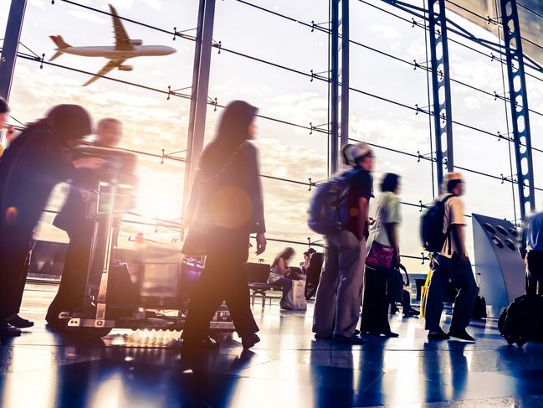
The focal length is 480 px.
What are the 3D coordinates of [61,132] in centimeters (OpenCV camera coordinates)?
(-112, -38, 258)

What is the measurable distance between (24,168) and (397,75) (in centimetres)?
875

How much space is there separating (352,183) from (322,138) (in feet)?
18.5

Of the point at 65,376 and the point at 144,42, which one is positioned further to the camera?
the point at 144,42

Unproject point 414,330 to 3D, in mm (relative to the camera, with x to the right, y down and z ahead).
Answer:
(1369, 1209, 4626)

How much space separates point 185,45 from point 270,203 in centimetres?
280

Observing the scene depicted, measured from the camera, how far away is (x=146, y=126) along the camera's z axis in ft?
23.3

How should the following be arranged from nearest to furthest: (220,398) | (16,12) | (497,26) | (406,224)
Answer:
(220,398), (16,12), (406,224), (497,26)

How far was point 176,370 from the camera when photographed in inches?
69.3

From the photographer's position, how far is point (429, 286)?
12.8 feet

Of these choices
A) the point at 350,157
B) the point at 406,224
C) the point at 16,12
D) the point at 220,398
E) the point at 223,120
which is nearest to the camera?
the point at 220,398

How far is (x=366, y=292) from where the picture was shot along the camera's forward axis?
13.0 feet

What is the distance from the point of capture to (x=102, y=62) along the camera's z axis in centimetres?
661

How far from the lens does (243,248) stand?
2.37 metres

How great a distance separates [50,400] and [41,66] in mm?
6083

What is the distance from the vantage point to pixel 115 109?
22.6ft

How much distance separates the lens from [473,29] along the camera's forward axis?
11371 mm

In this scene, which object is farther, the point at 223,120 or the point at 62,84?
the point at 62,84

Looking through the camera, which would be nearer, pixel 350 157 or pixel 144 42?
pixel 350 157

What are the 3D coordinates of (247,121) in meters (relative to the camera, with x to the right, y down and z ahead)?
(-0.12, -0.41, 2.42)

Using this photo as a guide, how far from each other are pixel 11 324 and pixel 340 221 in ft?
6.56

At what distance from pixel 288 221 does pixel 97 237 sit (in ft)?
18.3

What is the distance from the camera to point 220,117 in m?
2.45
